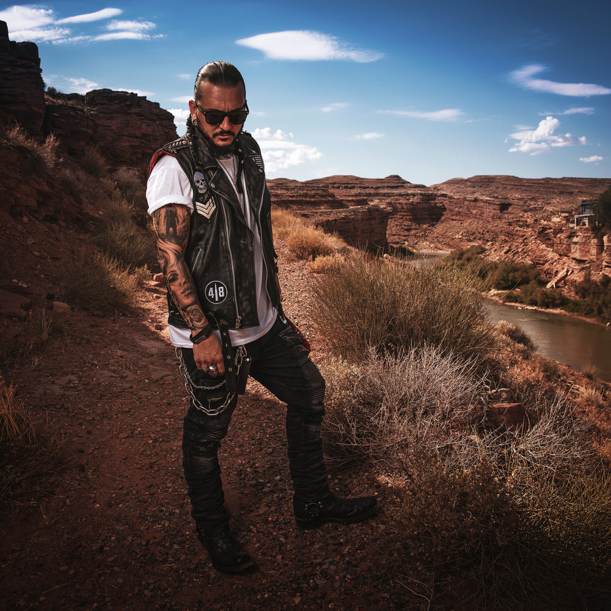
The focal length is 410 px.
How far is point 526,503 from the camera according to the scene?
6.15ft

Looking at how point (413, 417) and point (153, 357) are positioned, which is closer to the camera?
point (413, 417)

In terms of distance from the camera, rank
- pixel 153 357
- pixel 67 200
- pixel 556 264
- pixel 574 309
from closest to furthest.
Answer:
pixel 153 357
pixel 67 200
pixel 574 309
pixel 556 264

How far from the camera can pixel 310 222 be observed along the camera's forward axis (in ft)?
56.0

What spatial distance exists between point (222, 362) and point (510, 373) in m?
4.74

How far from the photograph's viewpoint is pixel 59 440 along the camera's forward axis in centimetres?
264

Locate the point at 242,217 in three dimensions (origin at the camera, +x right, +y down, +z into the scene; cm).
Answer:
(-26, -37, 170)

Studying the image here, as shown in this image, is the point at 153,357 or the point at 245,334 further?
the point at 153,357

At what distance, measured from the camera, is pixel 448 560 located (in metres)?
1.69

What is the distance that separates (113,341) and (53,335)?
0.64 metres

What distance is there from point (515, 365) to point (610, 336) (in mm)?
14932

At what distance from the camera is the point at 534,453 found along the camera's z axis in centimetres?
252

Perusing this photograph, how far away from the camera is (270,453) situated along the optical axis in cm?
292

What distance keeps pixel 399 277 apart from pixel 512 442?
7.85 feet

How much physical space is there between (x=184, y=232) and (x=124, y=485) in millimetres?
1798

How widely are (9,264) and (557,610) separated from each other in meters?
6.99

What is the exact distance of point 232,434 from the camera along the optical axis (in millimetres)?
3230

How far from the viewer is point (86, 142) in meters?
14.0

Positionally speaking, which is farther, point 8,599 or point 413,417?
point 413,417

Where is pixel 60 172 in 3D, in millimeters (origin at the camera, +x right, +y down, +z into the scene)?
(-5811, -3156, 9695)

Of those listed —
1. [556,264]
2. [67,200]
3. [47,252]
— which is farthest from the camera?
[556,264]

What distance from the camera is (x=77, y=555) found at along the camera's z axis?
189 cm

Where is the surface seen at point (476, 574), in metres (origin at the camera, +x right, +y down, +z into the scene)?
(0.70, 1.10, 1.68)
